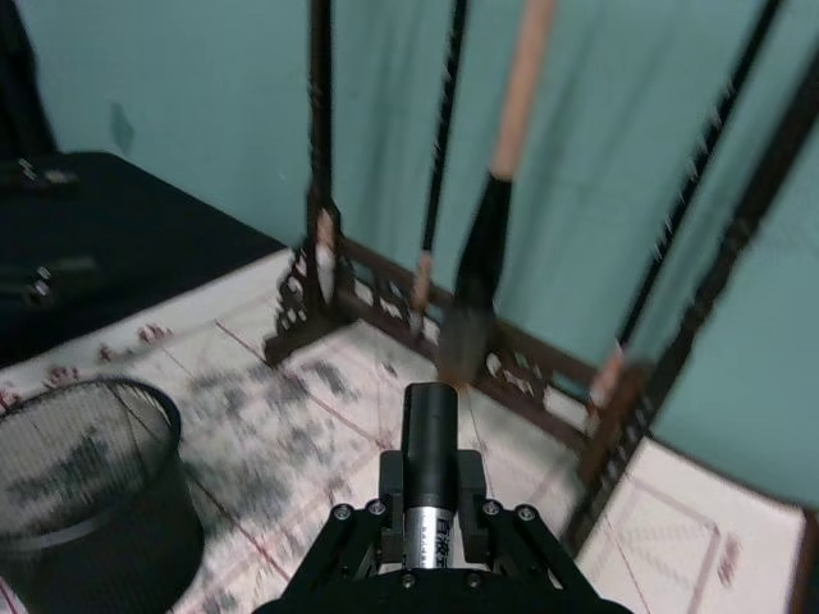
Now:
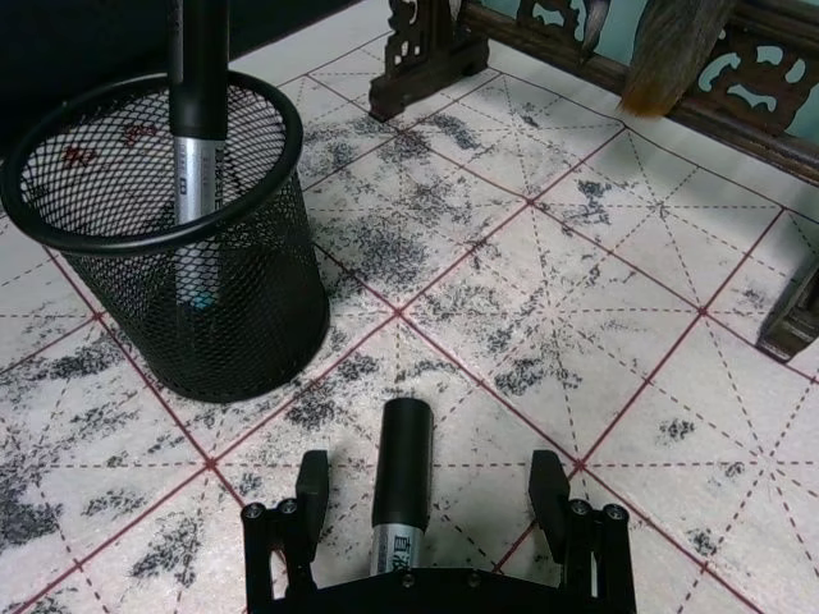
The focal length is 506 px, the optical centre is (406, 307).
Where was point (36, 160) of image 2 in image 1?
out of view
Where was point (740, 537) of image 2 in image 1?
out of view
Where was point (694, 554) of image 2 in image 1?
out of view
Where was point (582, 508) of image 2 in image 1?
on the gripper
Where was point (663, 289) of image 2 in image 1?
hidden
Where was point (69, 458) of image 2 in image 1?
out of view
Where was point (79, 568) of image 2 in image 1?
out of view
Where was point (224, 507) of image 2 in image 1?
out of view
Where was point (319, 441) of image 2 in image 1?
out of view
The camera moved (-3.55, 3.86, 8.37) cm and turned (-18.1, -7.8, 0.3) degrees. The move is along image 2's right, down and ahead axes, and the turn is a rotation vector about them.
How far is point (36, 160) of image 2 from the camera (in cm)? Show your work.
Same point in image 1: out of view, so can't triangulate
Estimated depth ≈ 15.9 cm
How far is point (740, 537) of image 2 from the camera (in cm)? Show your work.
Same point in image 1: out of view, so can't triangulate
Estimated depth ≈ 17.3 cm
